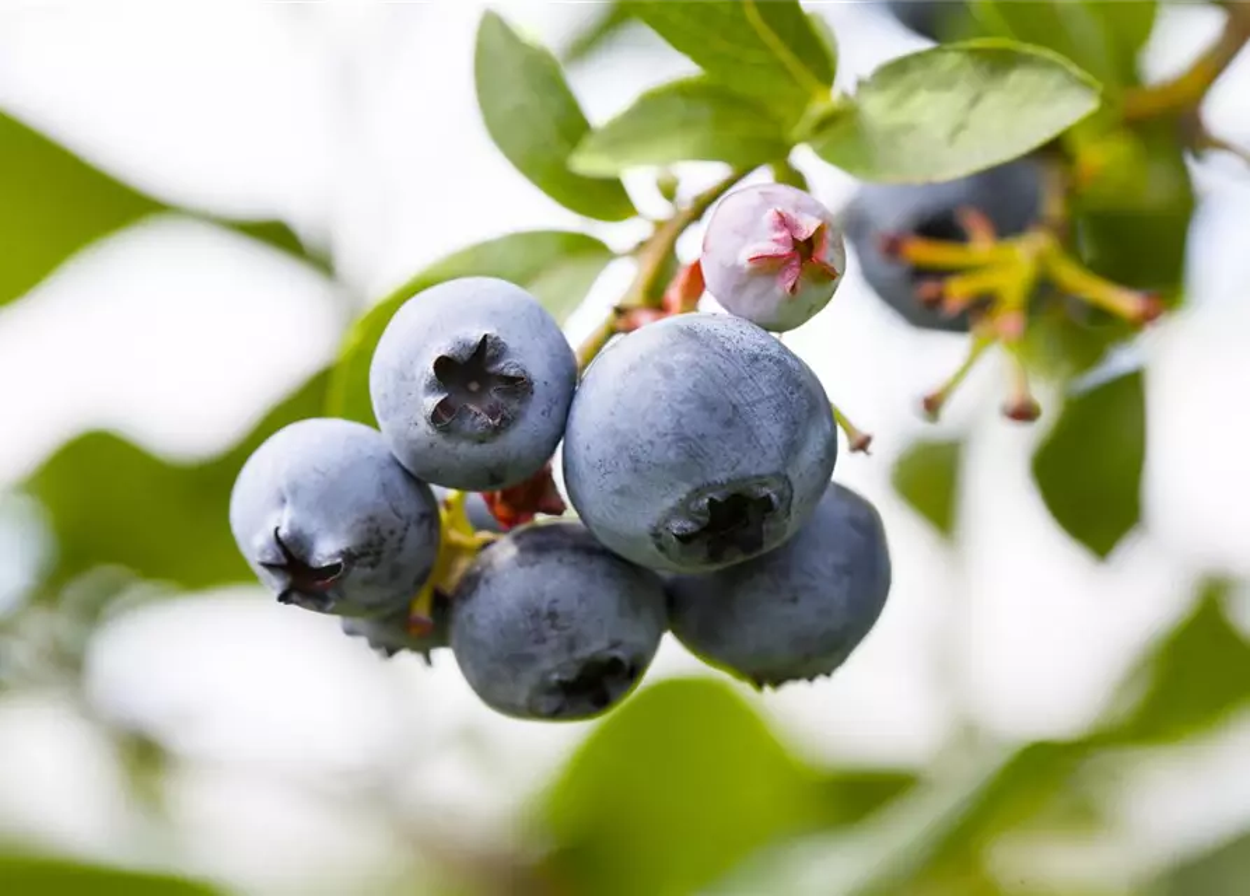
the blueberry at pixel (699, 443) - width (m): 0.017
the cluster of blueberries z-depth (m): 0.129
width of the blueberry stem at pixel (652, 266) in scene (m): 0.002
